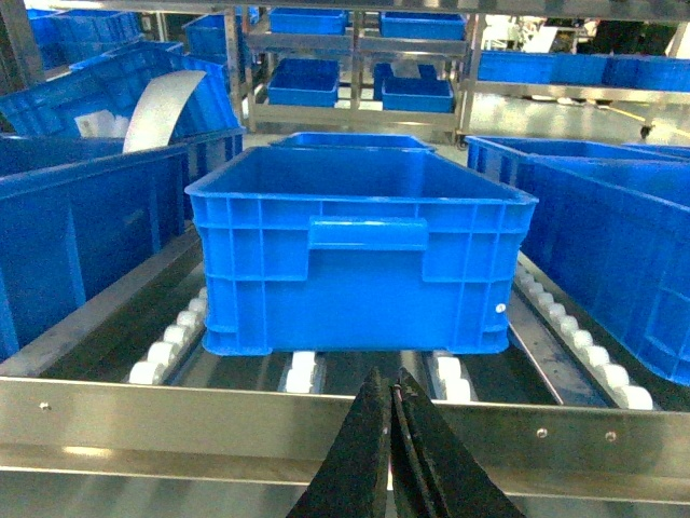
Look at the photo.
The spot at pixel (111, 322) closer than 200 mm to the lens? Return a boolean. false
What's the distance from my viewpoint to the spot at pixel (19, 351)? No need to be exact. approx. 382 mm
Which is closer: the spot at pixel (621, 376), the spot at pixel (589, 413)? the spot at pixel (589, 413)
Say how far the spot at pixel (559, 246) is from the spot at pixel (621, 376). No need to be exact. approx. 264 mm
